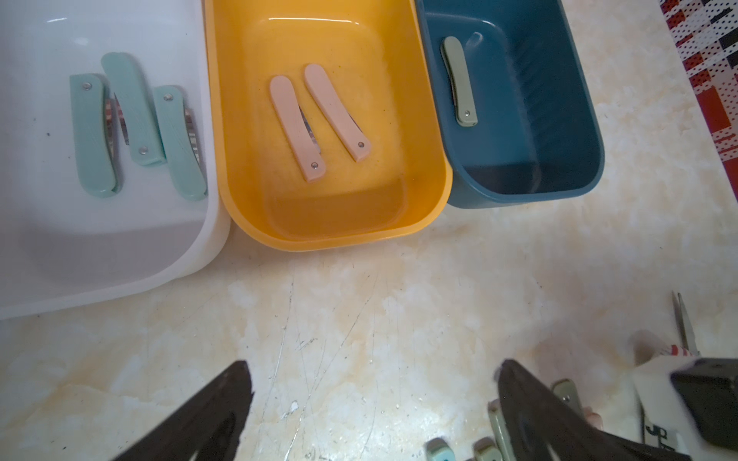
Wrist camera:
Moving straight along its axis, the tool tip reaches the level of the yellow bin seen at (x=375, y=199) after 17 cm.
